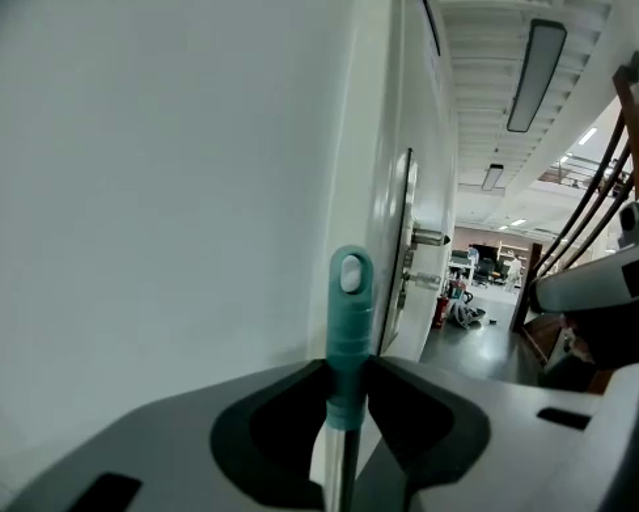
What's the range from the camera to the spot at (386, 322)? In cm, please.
29.0
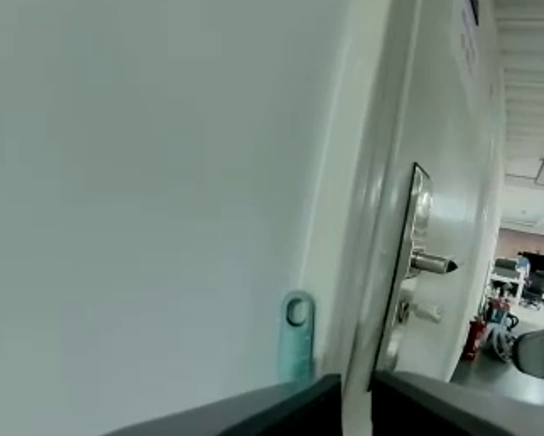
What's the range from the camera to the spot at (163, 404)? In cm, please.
12.1
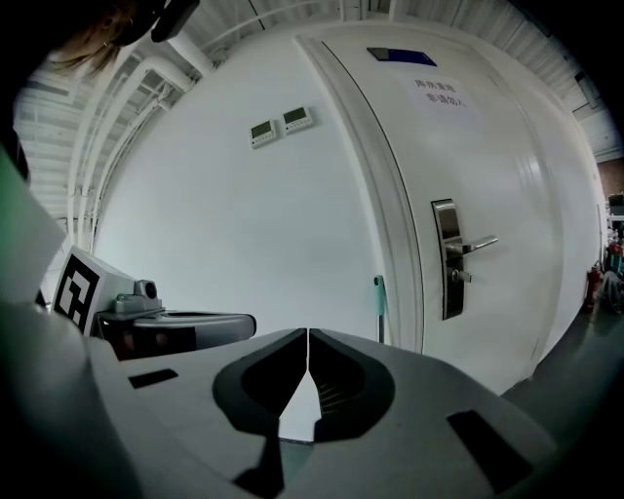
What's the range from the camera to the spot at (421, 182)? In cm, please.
31.4
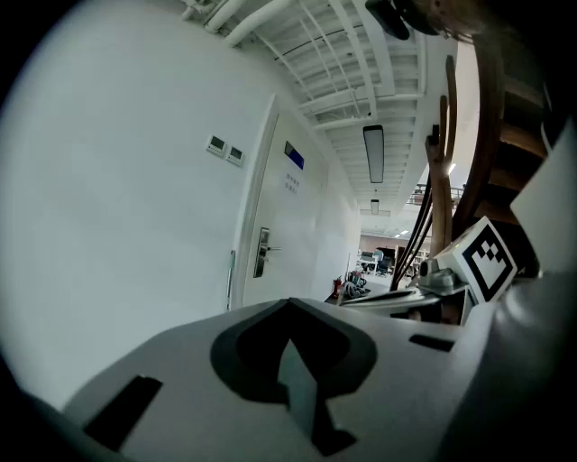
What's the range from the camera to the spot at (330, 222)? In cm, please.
194.2
